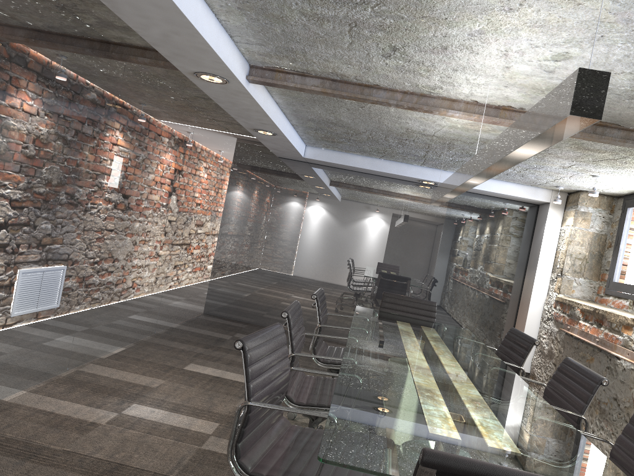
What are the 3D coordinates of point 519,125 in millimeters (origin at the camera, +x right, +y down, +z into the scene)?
(655, -363, 1772)

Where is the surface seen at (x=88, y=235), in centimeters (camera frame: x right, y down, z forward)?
(-150, -1, 361)

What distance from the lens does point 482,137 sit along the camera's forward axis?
13.2 feet

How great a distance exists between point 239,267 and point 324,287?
3.46 ft

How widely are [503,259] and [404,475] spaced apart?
17.3ft

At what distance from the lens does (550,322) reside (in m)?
5.54

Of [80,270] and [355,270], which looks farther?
[355,270]

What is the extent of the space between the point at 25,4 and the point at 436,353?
2.73 metres

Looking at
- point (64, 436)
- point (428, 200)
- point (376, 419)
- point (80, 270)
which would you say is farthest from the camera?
point (428, 200)

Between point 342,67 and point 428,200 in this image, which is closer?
point 342,67

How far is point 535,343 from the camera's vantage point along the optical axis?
3.49 metres

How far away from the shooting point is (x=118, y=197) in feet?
12.8

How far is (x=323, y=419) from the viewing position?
8.85 ft

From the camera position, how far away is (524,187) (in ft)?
19.2

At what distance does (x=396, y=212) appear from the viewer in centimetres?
640

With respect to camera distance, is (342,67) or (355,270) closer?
(342,67)

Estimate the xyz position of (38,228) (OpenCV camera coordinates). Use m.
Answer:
(-1.55, -0.05, 3.06)

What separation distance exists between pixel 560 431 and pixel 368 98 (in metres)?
2.04

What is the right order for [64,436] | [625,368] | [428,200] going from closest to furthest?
[64,436], [625,368], [428,200]

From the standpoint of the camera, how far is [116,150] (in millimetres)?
3756

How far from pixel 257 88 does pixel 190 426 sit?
214 cm

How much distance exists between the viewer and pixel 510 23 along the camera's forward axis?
2057 mm

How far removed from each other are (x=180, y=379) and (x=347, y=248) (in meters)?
2.95
